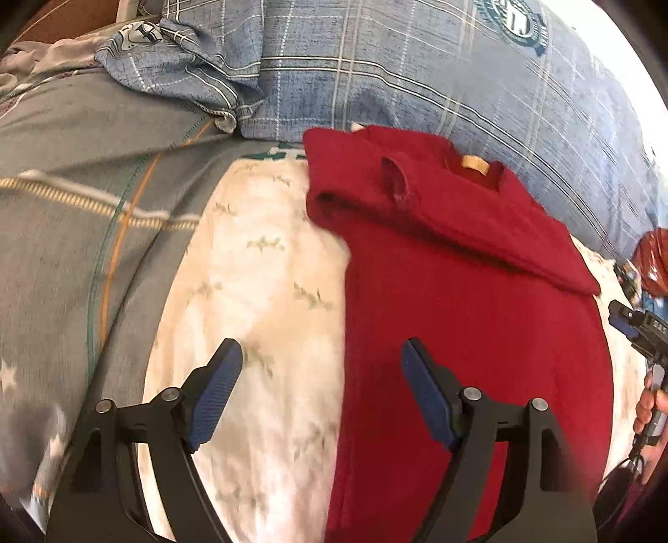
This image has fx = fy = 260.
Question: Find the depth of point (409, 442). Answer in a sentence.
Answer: I'd estimate 0.100 metres.

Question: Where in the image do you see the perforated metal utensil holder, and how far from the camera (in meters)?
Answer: I'd need a view that shows the perforated metal utensil holder, and this one doesn't.

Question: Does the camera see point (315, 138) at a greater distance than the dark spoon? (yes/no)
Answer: I can't find the dark spoon in this picture.

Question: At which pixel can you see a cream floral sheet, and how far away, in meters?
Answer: (259, 293), 0.146 metres

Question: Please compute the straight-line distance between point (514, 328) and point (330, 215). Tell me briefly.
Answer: Best guess: 0.159 metres.

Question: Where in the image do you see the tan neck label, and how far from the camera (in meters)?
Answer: (475, 164), 0.277 metres

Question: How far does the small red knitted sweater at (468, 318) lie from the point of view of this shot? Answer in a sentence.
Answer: I'd estimate 0.145 metres.

